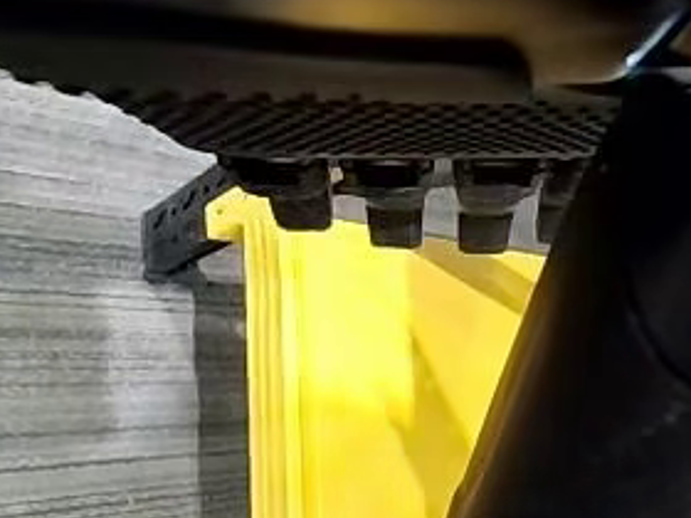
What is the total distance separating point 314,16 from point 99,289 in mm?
545

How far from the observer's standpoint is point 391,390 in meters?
0.46

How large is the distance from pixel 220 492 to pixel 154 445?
0.06 metres

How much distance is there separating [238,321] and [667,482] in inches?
22.51

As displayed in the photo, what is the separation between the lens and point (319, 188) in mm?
171

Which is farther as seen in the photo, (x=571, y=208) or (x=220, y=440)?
(x=220, y=440)

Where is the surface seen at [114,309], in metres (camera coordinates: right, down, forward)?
(-0.165, 0.038, 0.576)

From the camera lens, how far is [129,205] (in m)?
0.60

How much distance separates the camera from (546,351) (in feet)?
0.23

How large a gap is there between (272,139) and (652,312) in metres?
0.05

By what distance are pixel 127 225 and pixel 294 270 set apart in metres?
0.20

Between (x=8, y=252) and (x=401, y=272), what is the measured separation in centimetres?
27.0

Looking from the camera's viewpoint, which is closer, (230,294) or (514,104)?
(514,104)

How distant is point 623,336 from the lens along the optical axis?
0.204 ft

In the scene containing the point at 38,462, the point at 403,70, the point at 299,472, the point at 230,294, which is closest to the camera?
the point at 403,70

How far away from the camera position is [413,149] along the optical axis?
0.10m

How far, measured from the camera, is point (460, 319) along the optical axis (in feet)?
1.63

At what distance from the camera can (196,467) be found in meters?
0.58

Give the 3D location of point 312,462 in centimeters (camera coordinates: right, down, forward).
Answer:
(-1.8, 11.5, 42.2)

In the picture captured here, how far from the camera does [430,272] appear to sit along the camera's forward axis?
49.0 centimetres

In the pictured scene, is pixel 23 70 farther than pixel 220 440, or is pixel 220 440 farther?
pixel 220 440

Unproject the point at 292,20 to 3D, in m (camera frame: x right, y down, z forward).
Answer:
(-0.004, -0.018, 0.058)

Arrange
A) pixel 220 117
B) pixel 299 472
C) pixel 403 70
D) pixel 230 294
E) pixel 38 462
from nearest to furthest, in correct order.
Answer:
pixel 403 70
pixel 220 117
pixel 299 472
pixel 38 462
pixel 230 294
